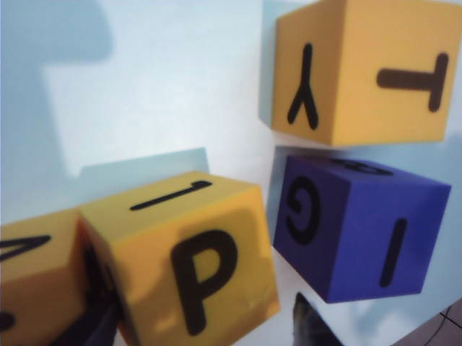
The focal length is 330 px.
Which way in the onboard image, up or down, gets the tool pointing at the yellow-orange block seen at (44, 279)? Answer in a sentence.
In the wrist camera frame, the gripper points at the yellow-orange block seen at (44, 279) by going up.
